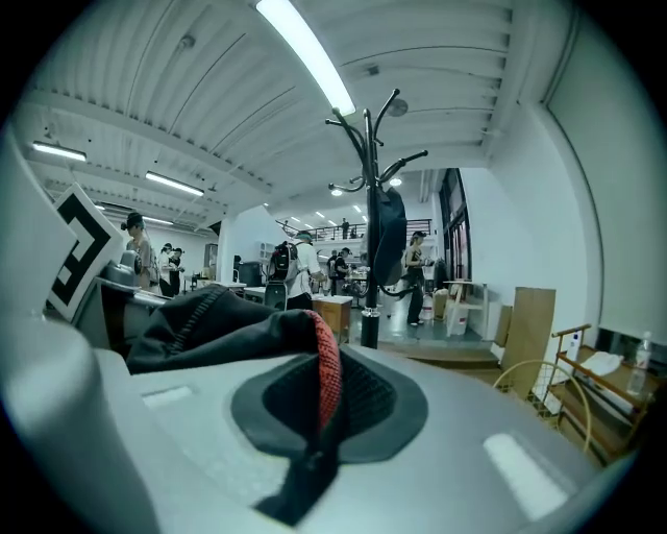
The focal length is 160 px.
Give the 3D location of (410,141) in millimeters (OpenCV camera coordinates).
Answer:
(1039, -1707, 1710)

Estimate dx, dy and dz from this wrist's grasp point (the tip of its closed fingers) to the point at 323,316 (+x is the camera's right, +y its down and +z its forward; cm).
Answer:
(-13.7, 61.5, 187.8)

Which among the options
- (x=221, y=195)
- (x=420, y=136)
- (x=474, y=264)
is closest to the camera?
(x=420, y=136)

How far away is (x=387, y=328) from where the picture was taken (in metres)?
2.404

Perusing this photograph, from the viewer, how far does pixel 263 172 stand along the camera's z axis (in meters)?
2.500

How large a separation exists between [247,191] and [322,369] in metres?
3.878

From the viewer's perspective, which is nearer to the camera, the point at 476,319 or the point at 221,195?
the point at 476,319

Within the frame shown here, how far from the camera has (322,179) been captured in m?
2.740

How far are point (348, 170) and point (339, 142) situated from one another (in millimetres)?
672

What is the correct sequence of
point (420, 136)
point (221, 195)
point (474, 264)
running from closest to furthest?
1. point (420, 136)
2. point (474, 264)
3. point (221, 195)

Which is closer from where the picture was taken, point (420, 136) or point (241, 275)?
point (420, 136)

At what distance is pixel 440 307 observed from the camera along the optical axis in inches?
101.51

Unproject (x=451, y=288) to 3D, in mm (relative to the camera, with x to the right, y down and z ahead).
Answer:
(2186, 433, 2524)

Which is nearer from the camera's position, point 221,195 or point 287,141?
point 287,141

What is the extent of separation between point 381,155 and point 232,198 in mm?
3402

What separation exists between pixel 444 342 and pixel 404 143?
8.956 ft

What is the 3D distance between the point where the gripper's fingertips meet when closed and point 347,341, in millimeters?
2219

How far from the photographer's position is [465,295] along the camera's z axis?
1928 millimetres

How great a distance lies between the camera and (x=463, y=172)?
7.579 feet

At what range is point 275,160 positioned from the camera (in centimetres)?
219.7

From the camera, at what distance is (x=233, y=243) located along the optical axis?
3.602m

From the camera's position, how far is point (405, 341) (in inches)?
73.72

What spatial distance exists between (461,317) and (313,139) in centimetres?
317.1

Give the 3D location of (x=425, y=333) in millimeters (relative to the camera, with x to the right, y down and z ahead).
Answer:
(1340, 1002, 2021)

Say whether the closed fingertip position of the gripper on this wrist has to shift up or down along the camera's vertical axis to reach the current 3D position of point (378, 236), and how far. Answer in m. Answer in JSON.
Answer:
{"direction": "up", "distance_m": 0.132}

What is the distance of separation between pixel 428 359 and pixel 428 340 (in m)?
0.391

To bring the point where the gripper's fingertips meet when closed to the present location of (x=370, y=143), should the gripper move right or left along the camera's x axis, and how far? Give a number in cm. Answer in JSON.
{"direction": "right", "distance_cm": 12.9}
